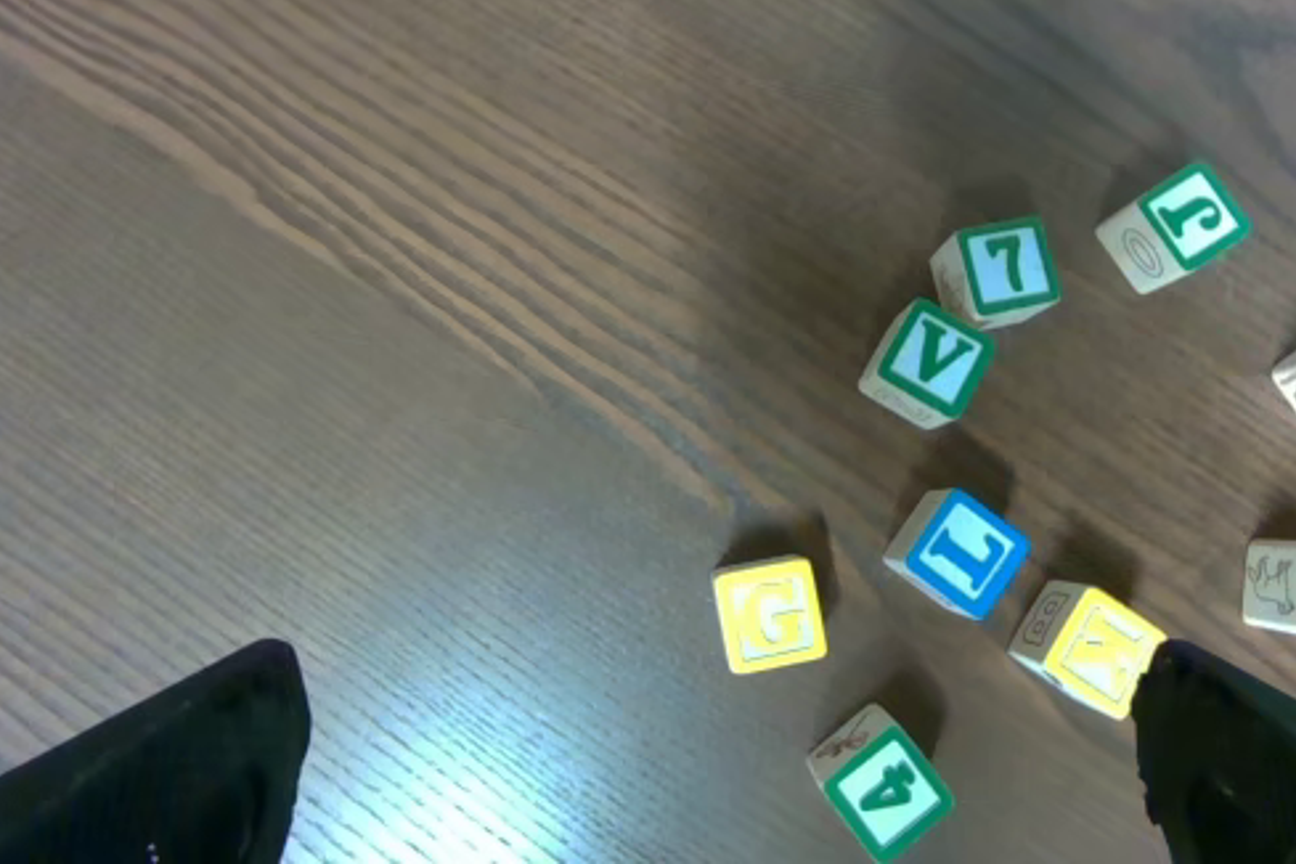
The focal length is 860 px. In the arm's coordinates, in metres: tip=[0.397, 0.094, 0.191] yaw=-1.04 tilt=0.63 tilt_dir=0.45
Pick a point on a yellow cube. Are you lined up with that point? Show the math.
Yellow cube: pixel (764, 589)
Spot straight below the gripper: (674, 591)
Error right in the image ≈ 0.027 m
Error up in the image ≈ 0.002 m
Image right, in the arm's axes = (cos(yaw), sin(yaw)) = (cos(-1.04), sin(-1.04)) = (0.506, -0.862)
Image up, in the arm's axes = (-sin(yaw), cos(yaw)) = (0.862, 0.506)
Move = error right * image right + error up * image up = 0.027 * (0.506, -0.862) + 0.002 * (0.862, 0.506) = (0.015, -0.022) m
Goal = tip + move = (0.397, 0.094) + (0.015, -0.022) = (0.412, 0.072) m
Length of the move = sqrt(0.015^2 + (-0.022)^2) = 0.027 m
Lined up (within 0.02 m)? 0.027 >= 0.02, so no
